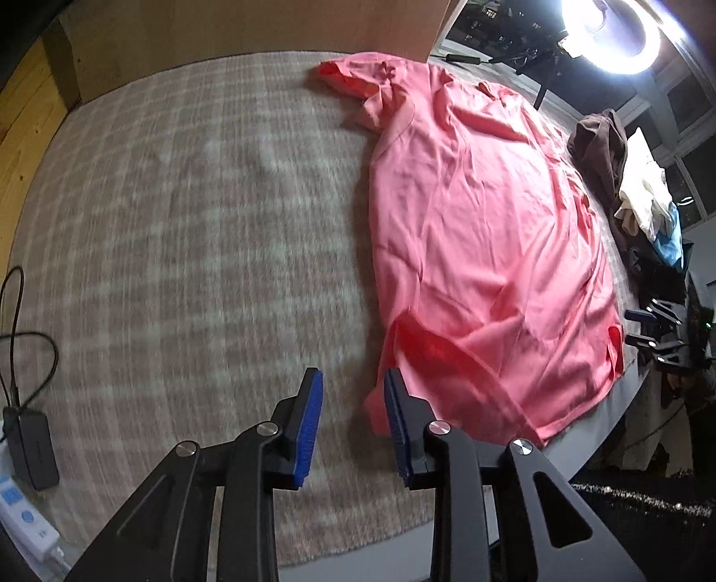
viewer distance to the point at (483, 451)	68 mm
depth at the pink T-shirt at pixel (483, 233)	244 mm
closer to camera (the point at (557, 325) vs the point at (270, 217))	the point at (270, 217)
